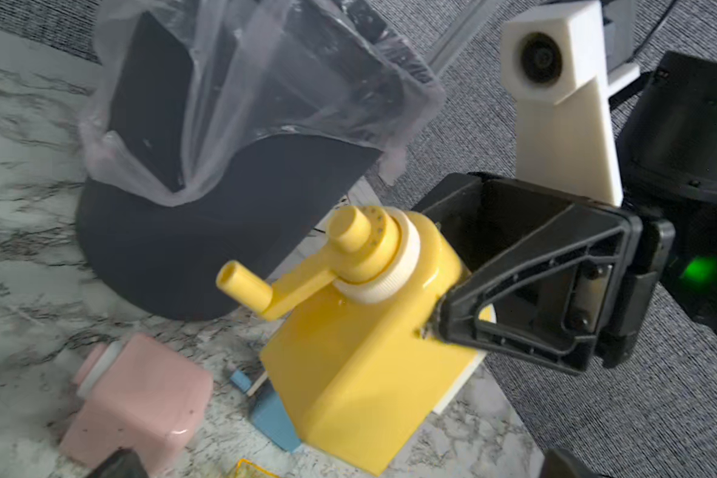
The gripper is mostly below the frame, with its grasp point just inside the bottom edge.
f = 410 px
my fingertips and the boxy yellow plastic crank sharpener: how far apart? (Unit: m) Reply in plain English. It's 0.047m.
